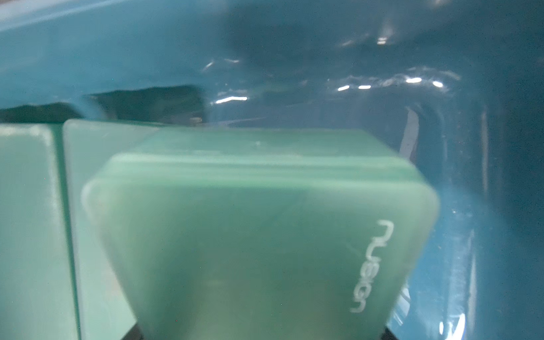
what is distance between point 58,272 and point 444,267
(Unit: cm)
~22 cm.
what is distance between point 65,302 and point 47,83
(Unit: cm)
~12 cm.
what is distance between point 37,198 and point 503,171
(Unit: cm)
~25 cm.
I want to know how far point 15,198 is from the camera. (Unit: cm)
~12 cm.
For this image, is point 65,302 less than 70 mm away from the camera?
No.
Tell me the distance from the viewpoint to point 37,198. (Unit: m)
~0.12 m.
